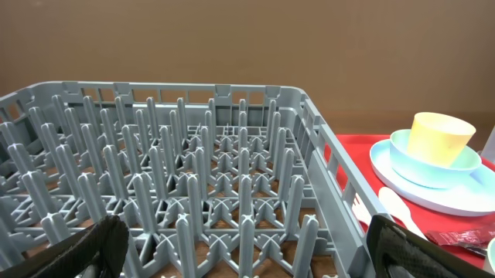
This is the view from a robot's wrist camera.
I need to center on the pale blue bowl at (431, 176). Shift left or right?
Right.

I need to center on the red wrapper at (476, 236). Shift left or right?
Right.

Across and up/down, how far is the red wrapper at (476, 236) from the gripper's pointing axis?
Move the gripper 27.9 cm right and 16.7 cm down.

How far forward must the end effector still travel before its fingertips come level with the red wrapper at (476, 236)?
About 15.0 cm.

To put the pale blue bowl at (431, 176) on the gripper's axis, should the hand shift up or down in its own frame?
Go down.

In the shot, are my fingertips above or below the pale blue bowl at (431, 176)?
In the shot, the fingertips are below the pale blue bowl at (431, 176).

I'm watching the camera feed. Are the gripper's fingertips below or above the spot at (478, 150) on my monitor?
The gripper's fingertips appear below the spot at (478, 150) in the picture.

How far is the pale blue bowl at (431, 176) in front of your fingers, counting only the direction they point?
23.0 cm more.

